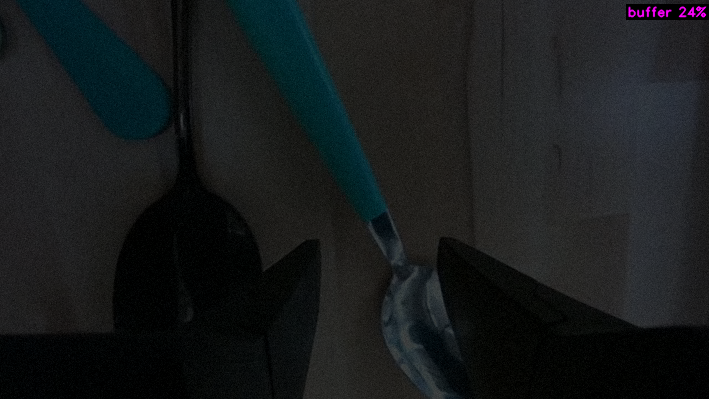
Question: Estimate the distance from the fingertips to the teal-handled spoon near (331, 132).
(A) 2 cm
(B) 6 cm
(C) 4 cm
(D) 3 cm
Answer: (C) 4 cm

